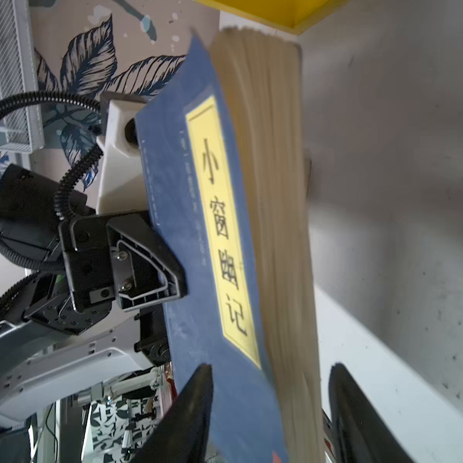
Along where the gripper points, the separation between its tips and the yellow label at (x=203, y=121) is 4 cm.
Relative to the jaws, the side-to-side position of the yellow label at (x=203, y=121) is 2 cm left.
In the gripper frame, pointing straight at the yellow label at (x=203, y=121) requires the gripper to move up.
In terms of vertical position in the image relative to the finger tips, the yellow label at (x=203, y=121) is further up.
